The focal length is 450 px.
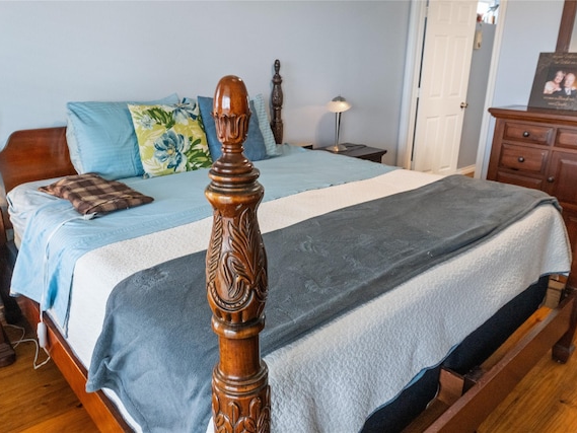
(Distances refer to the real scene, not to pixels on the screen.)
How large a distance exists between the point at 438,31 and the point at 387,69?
0.60 meters

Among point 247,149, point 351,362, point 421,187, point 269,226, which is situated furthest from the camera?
point 247,149

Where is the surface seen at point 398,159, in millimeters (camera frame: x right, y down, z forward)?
(1041, -540, 4292)

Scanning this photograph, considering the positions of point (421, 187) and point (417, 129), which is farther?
point (417, 129)

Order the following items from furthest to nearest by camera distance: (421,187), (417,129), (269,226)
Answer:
1. (417,129)
2. (421,187)
3. (269,226)

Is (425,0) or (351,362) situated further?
(425,0)

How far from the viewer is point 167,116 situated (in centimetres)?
229

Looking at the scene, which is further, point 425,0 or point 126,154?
point 425,0

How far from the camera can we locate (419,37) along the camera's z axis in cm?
391

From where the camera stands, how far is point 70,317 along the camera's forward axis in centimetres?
145

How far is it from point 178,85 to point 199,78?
0.48ft

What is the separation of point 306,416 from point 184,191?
1306 mm

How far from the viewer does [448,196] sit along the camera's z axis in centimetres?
199

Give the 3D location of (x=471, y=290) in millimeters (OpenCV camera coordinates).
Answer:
(565, 229, 1401)

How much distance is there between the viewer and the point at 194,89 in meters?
2.75

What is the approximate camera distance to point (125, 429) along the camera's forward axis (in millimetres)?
1185

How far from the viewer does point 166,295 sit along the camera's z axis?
113 centimetres

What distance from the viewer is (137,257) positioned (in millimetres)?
1370

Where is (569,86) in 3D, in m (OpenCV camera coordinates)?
(1.94, -0.90, 3.15)

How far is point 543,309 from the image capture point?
2.53 metres

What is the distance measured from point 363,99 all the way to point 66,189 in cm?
264

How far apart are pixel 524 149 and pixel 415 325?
2512 millimetres

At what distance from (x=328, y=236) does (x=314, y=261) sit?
0.65 feet
